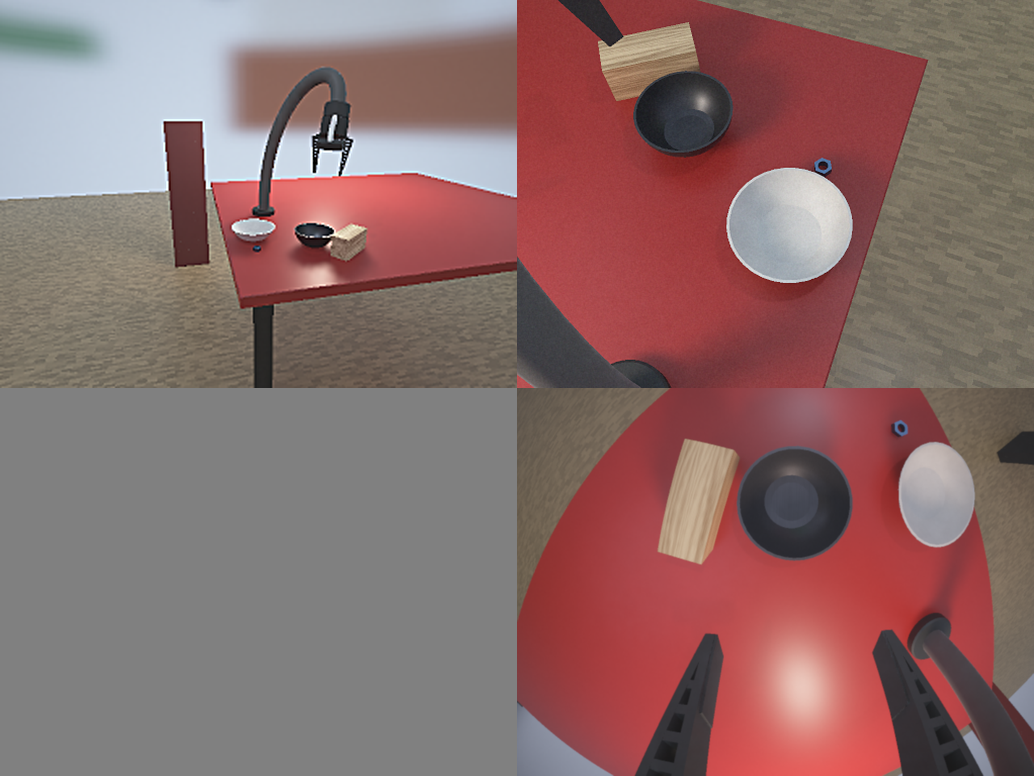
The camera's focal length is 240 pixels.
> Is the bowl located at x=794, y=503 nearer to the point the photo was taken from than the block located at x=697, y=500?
No
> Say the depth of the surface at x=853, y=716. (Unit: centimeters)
43.9
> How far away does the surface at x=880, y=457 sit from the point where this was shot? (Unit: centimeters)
25.4
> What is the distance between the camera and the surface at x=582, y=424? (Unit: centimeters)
84.1
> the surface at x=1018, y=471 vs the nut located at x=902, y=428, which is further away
surface at x=1018, y=471
